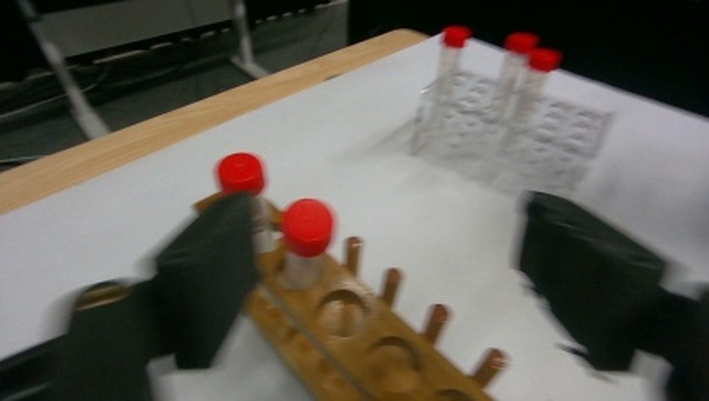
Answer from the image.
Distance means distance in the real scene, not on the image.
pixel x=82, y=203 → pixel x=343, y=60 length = 420mm
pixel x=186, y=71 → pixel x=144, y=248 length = 1810mm
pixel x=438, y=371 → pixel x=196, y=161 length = 311mm
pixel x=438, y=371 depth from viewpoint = 144mm
